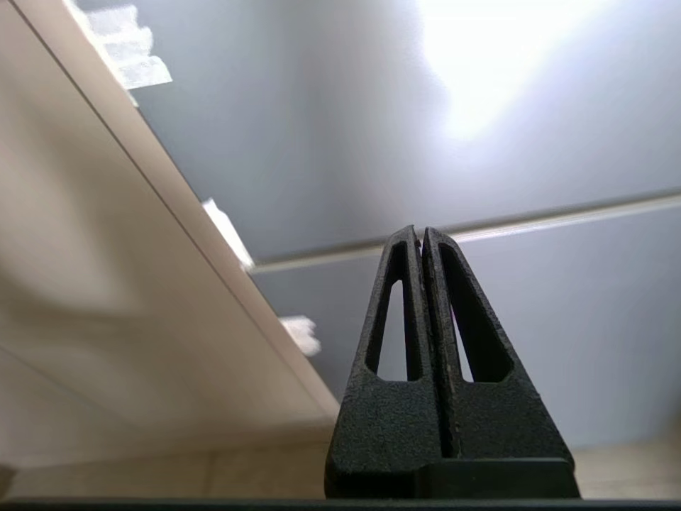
Is pixel 102,198 at less than 30 centimeters from the camera? Return JSON.
=> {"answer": false}
Give me the range from the camera to pixel 286,29. Measure in centimetres. Return JSON.
=> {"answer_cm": 32.3}
distance pixel 274,244 and pixel 587,331
Measure in centimetres. Return JSON.
=> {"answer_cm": 43.8}
What distance separates pixel 274,244 from the camera? Measure in centimetres. Return JSON.
=> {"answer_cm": 49.3}
How far is pixel 504,170 away from pixel 102,198? Measure in centimetres. Return JSON.
=> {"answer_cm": 45.4}
